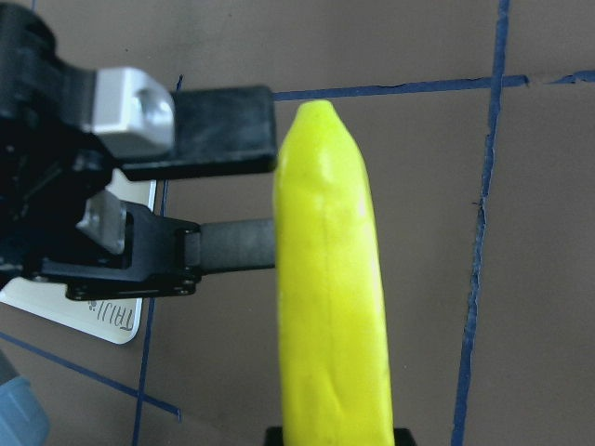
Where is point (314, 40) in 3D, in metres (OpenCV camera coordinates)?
(0.018, -0.203, 0.482)

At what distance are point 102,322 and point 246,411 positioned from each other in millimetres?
270

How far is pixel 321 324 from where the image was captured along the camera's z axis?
11.9 cm

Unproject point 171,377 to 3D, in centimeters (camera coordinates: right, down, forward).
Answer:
(-16.3, 20.1, 55.2)

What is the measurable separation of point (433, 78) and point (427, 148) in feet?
0.222

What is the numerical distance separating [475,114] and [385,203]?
0.115 metres

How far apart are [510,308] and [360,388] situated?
0.300m

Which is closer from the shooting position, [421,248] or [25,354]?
[421,248]

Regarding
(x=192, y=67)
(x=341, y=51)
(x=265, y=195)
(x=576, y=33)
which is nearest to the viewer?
(x=576, y=33)

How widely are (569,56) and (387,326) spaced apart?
0.285 m

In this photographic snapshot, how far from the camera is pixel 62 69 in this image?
131mm

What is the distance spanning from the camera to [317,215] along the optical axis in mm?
126

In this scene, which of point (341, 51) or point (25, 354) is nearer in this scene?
point (341, 51)

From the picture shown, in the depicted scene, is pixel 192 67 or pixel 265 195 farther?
pixel 192 67

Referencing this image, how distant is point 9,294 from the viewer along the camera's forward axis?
2.454ft

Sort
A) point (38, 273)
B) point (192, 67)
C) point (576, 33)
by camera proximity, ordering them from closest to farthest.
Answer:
1. point (38, 273)
2. point (576, 33)
3. point (192, 67)

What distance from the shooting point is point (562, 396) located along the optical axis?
34.3cm

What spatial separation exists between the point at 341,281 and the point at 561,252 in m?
0.307

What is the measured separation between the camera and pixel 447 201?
0.398 metres

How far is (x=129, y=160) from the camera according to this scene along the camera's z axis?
14.1 centimetres

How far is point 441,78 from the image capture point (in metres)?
0.409

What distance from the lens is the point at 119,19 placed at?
2.163ft

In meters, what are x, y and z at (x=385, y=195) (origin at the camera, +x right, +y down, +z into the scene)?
(0.086, -0.026, 0.428)
